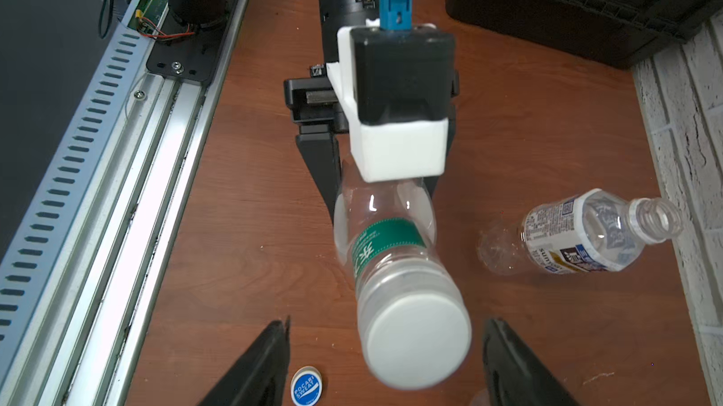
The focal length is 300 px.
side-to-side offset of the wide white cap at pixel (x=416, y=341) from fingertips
9 mm to the right
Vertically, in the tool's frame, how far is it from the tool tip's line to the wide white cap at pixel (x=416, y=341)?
5 mm down
